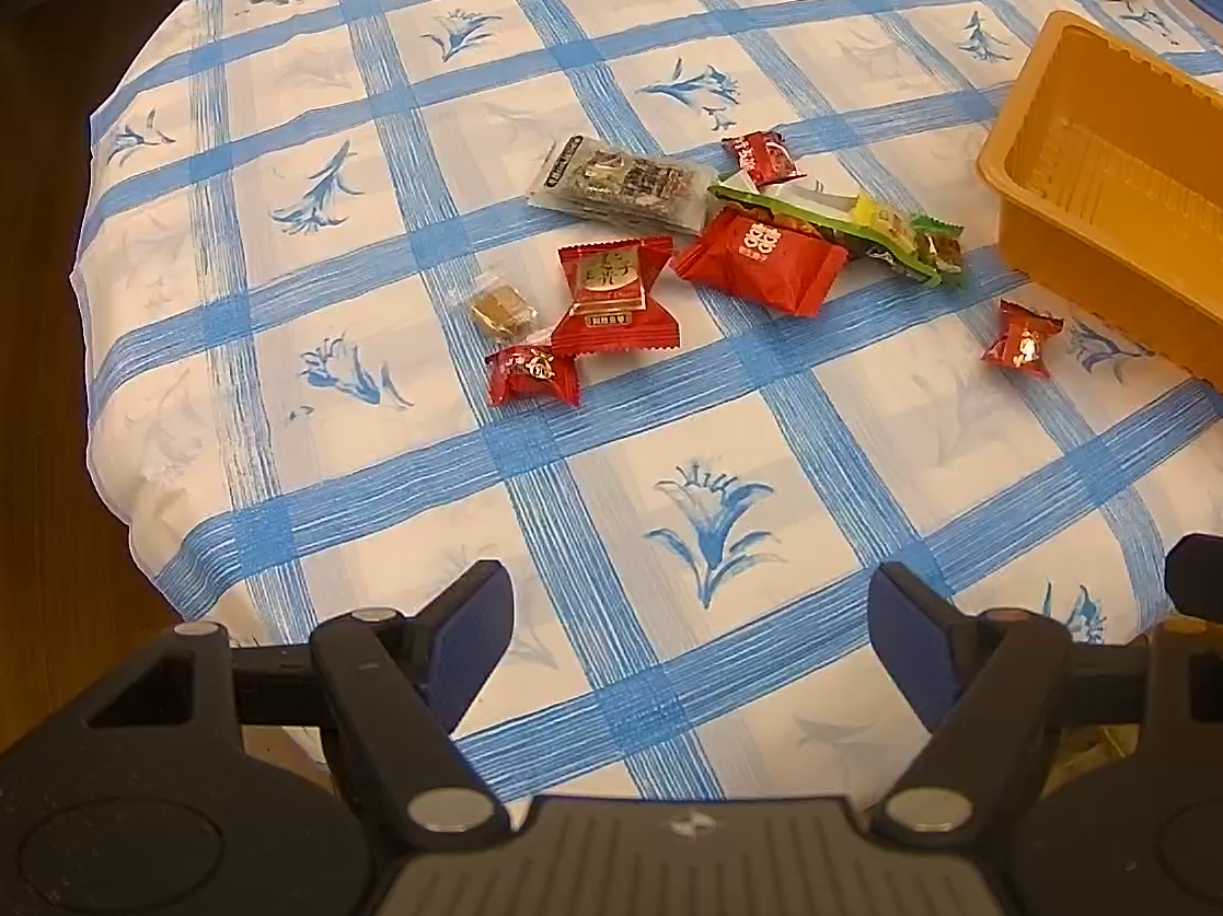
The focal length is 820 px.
Prompt: Roughly how long would you say the red snack seen at (769, 265) is?
Response: approximately 63 mm

Prompt: How much jaw opening does the red snack seen at (769, 265) require?
Response: approximately 35 mm

Prompt: The orange tray seen at (1164, 210) — depth?
Response: approximately 444 mm

Prompt: Depth estimate for the small red candy seen at (520, 373), please.
Response: approximately 321 mm

